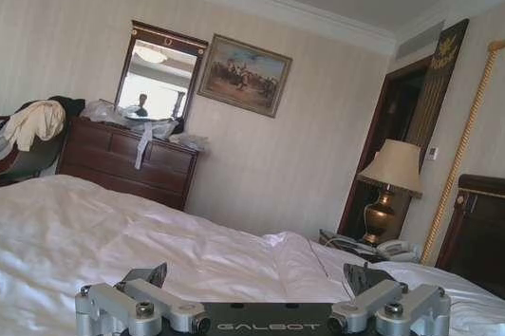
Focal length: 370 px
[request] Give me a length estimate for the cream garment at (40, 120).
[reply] about 0.48 m
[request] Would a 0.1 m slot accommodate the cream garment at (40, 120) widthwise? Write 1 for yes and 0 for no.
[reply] 0
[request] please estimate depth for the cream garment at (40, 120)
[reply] about 2.91 m
